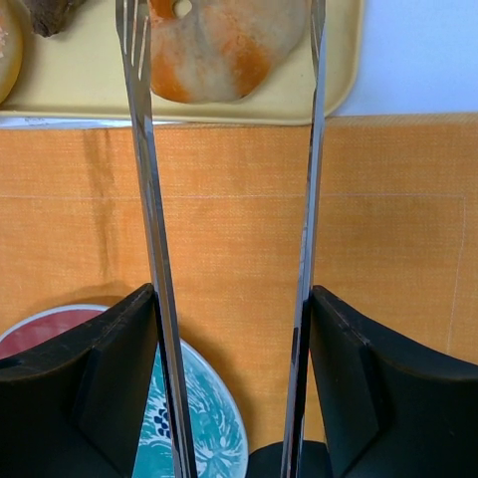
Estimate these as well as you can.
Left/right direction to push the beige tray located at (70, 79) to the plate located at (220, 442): right.
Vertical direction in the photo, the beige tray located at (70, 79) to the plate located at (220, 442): down.
